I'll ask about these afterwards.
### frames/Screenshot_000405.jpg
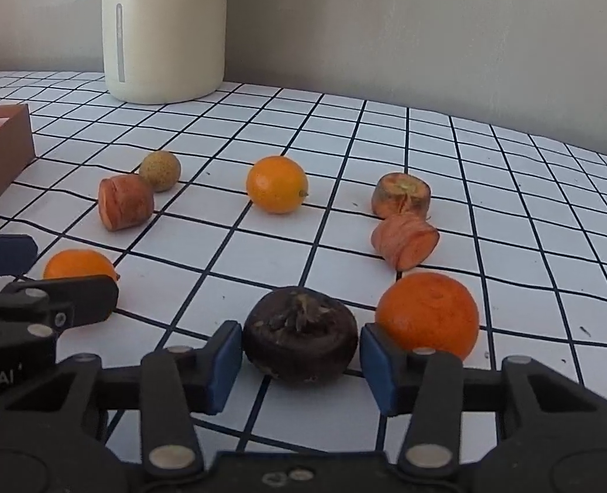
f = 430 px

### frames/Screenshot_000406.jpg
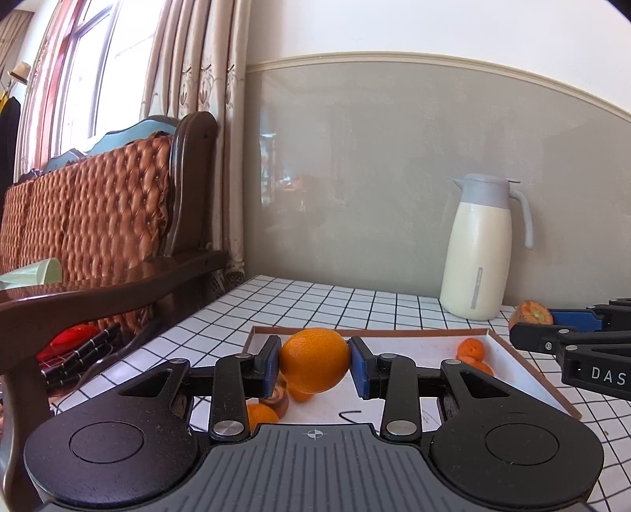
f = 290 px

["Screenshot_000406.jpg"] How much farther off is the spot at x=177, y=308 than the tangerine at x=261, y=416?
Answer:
33.3 centimeters
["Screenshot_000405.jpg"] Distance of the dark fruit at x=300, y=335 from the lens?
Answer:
14.0 centimeters
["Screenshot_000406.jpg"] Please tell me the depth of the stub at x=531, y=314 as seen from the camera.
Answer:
16.8 centimeters
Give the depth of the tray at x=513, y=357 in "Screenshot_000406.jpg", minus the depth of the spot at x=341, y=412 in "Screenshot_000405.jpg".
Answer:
14.7 centimeters
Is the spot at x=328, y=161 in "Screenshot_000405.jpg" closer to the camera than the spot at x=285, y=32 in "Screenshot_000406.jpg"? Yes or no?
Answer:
yes
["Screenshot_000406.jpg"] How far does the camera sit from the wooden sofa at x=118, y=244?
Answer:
57.9 centimeters
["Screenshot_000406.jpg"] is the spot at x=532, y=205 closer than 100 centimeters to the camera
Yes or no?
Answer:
yes
